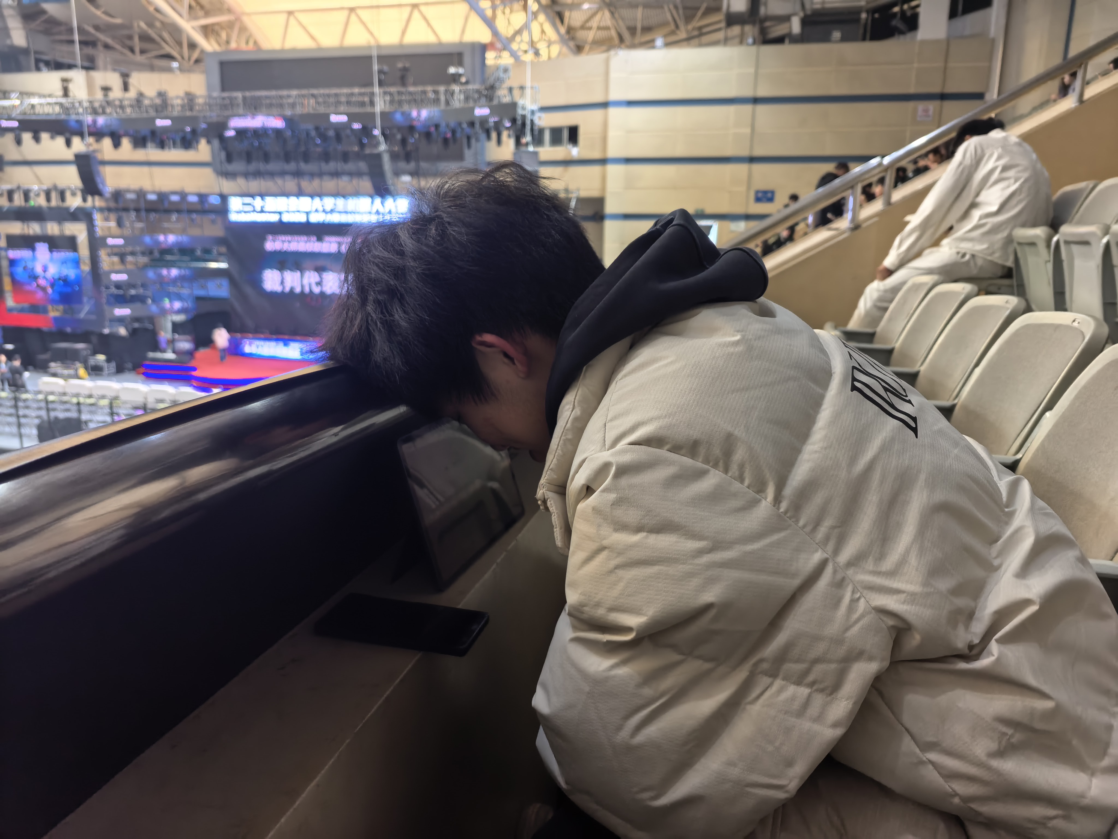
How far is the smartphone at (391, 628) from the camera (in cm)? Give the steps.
Edges: (327, 613), (479, 635)
Actual span across the view ≈ 16.0 cm
Apparent span = sqrt((479 - 327)^2 + (635 - 613)^2) = 154 px
Focal length ≈ 780 px
Distance = focal length * actual span / apparent span = 780 * 16.0 / 154 = 81.0 cm
